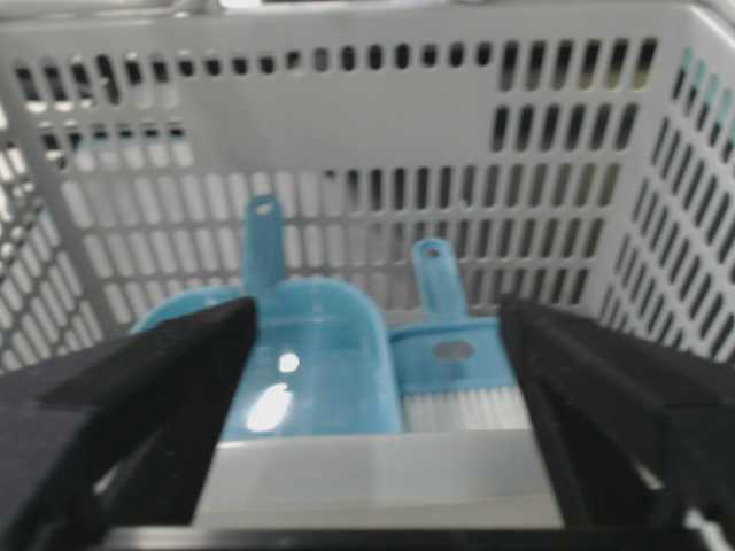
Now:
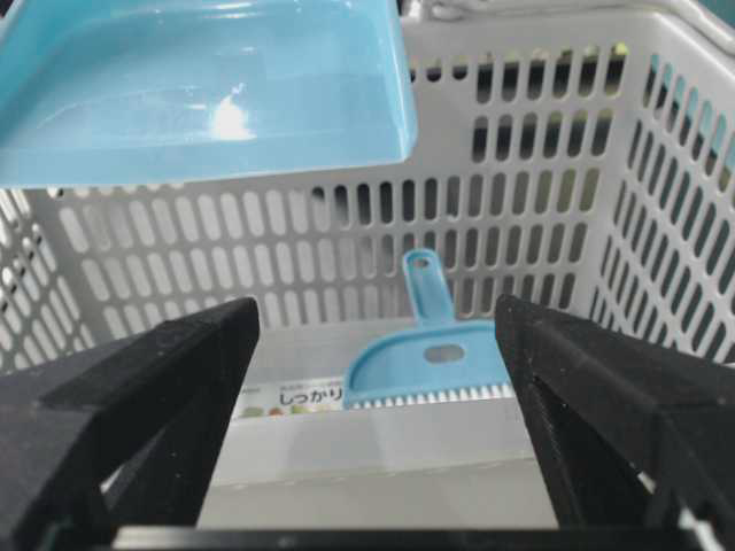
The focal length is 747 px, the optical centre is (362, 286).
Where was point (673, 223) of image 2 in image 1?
[696, 227]
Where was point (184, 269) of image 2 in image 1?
[189, 248]
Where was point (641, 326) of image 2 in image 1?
[656, 327]
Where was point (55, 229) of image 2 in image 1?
[57, 202]
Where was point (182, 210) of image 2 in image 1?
[189, 189]
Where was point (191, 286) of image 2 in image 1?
[195, 266]
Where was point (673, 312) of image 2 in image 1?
[691, 318]
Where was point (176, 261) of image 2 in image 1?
[181, 240]
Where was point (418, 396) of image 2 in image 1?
[426, 394]
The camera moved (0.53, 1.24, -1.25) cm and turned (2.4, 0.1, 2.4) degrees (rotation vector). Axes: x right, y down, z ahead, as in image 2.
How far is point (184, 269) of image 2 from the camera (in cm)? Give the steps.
In image 1: (189, 248)
Lens distortion: small
Corrected for the turn = (189, 248) rotated by (-2.4, -0.1, -2.4) degrees = (187, 287)
Disparity in y = 287 - 269 = 18 px
Pixels from centre = 287 - 286 = 1 px
Depth = (focal length * move down - pixels from centre * move ahead) / disparity = (747 * 1.24 - 1 * (-1.25)) / 18 = (926.28 - (-1.25)) / 18 = 927.53 / 18 = 51.5 cm
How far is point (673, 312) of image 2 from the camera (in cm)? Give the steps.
In image 1: (691, 318)
Lens distortion: small
Corrected for the turn = (691, 318) rotated by (-2.4, -0.1, -2.4) degrees = (692, 336)
Disparity in y = 336 - 312 = 24 px
Pixels from centre = 336 - 286 = 50 px
Depth = (focal length * move down - pixels from centre * move ahead) / disparity = (747 * 1.24 - 50 * (-1.25)) / 24 = (926.28 - (-62.5)) / 24 = 988.78 / 24 = 41.2 cm
